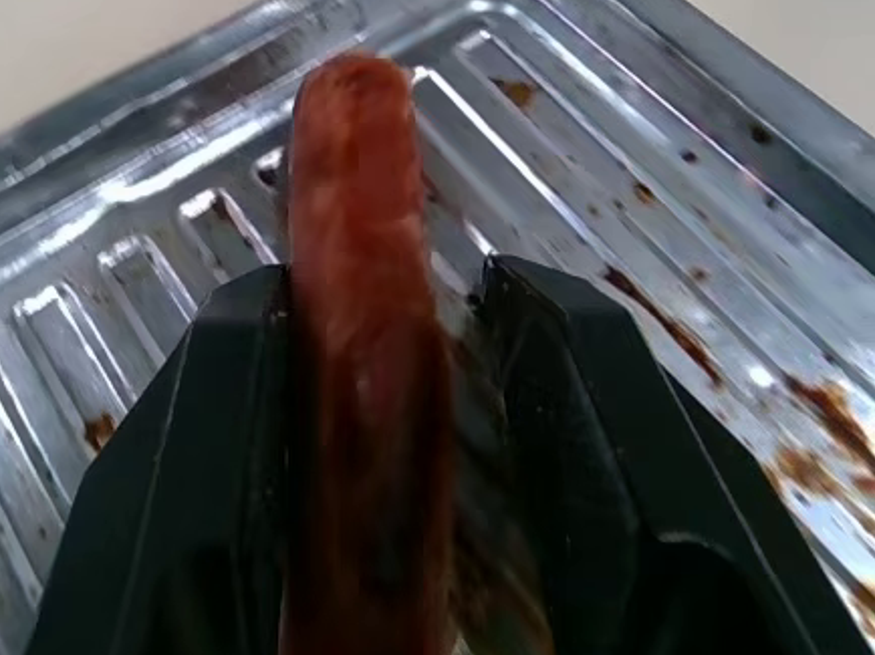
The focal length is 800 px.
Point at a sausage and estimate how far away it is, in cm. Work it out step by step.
Position in the image: (355, 200)
Edges: (294, 377), (451, 380)
Size in the image = √((451 − 294)² + (380 − 377)²) = 157 px
Actual size ≈ 1.6 cm
Depth = focal length × actual size ÷ size in the image = 800 × 1.6 ÷ 157 = 8.2 cm
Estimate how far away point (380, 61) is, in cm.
10.4
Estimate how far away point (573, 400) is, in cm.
6.9
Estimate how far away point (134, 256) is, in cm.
11.4
